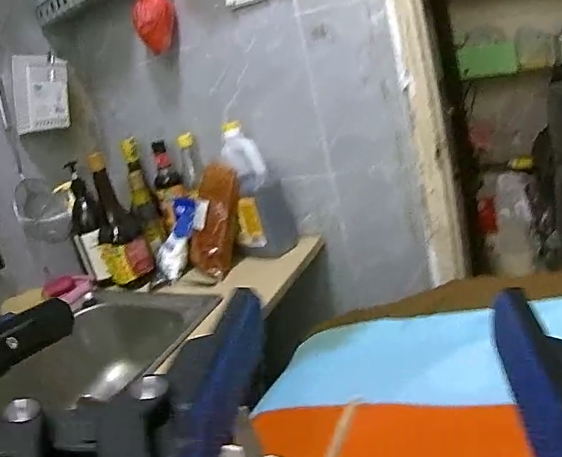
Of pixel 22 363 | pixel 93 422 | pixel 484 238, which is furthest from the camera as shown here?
pixel 484 238

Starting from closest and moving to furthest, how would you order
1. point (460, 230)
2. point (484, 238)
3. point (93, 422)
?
point (93, 422) < point (460, 230) < point (484, 238)

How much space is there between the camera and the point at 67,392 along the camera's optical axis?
0.776 m

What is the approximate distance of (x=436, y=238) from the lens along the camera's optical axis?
0.813 meters

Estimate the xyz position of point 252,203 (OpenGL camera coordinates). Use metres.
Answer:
(-0.051, 0.042, -0.807)

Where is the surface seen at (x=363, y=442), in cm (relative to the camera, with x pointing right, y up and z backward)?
(6.5, -19.2, -37.5)

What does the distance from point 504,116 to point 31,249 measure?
180.5 centimetres

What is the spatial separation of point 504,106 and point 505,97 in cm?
4.0

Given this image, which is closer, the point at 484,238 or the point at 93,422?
the point at 93,422

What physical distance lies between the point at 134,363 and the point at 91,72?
2.152 feet

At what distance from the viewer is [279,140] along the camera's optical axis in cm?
85.6

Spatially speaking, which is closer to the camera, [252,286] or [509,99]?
[252,286]

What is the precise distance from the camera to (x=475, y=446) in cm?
32.9

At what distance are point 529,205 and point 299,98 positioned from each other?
1.167 metres

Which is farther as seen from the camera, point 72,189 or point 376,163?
point 72,189

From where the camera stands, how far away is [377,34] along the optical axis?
27.78 inches

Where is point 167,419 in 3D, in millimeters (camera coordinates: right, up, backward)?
(-22, -36, -80)

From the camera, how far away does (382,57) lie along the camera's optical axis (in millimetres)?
718

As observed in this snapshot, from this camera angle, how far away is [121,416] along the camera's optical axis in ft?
0.251

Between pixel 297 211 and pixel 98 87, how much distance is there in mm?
565

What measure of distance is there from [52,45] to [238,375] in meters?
1.073

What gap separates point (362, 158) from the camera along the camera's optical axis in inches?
31.62

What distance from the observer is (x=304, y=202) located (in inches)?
34.78
